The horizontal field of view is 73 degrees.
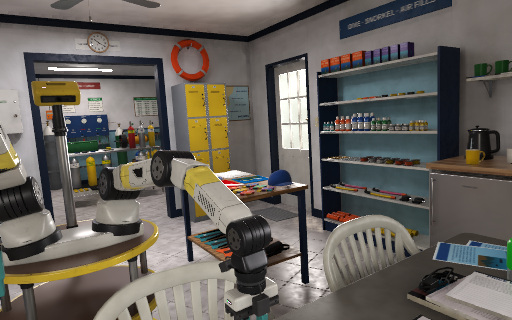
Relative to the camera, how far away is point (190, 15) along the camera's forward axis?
4054mm

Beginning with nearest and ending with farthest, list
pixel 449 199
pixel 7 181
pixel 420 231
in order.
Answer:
1. pixel 7 181
2. pixel 449 199
3. pixel 420 231

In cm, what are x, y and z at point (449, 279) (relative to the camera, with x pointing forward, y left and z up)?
(107.2, -60.2, -37.2)

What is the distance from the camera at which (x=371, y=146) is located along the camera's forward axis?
3579 millimetres

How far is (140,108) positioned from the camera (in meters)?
8.74

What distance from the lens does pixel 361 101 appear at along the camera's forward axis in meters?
3.26

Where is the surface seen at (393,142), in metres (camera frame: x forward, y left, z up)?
(3.355, -1.338, 0.170)

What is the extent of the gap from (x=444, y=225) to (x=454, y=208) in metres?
0.15

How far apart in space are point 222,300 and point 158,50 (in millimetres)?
3364

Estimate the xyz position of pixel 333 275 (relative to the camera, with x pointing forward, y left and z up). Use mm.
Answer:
(1268, -285, -425)

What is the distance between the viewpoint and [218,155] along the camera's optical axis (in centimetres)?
461.1

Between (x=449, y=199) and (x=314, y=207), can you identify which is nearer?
(x=449, y=199)

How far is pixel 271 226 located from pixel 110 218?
10.199 feet

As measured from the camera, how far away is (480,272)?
1.07 metres

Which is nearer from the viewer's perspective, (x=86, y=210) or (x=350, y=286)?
(x=350, y=286)

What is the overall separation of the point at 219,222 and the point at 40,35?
4.14 metres

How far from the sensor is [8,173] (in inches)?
39.78

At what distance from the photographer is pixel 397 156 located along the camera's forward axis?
333.5 cm

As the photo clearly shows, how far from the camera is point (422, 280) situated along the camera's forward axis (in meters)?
1.04

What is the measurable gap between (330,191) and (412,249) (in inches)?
94.47

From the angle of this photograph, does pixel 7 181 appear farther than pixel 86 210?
No

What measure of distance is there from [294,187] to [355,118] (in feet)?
4.09

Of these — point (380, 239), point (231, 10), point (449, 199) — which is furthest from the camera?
point (231, 10)
